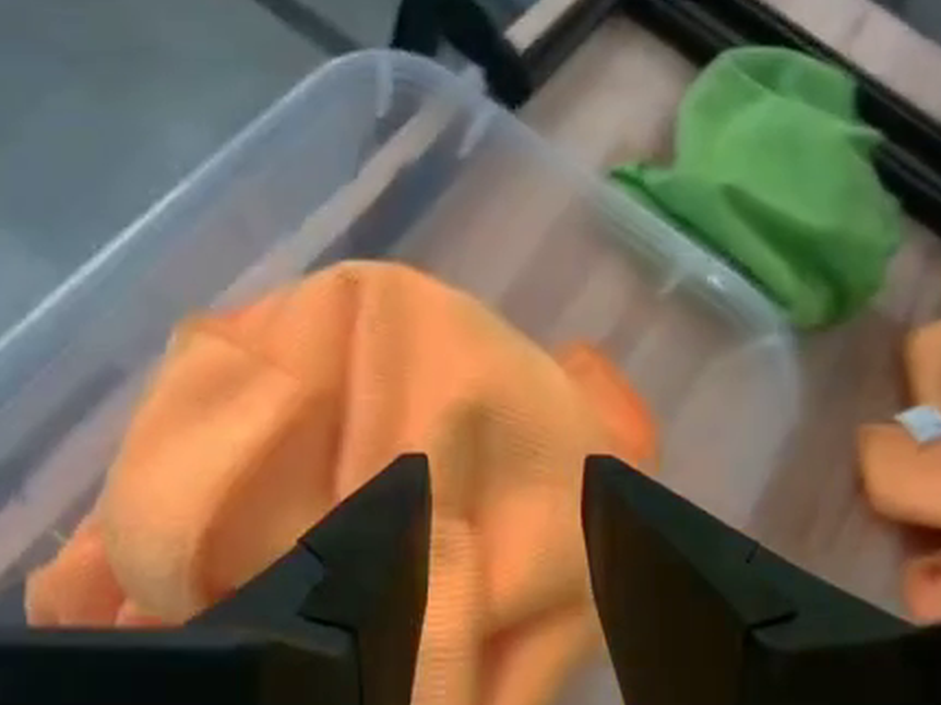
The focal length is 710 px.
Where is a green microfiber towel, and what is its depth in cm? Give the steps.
Location: (773, 190)
Endpoints: (688, 93), (891, 254)
Apparent span = √((891 − 688)² + (254 − 93)²) = 259 px
True span ≈ 15.1 cm
Distance = focal length × true span / apparent span = 710 × 15.1 / 259 = 41.4 cm
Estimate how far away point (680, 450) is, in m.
0.373
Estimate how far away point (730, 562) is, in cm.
7.1
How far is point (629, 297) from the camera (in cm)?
40.2
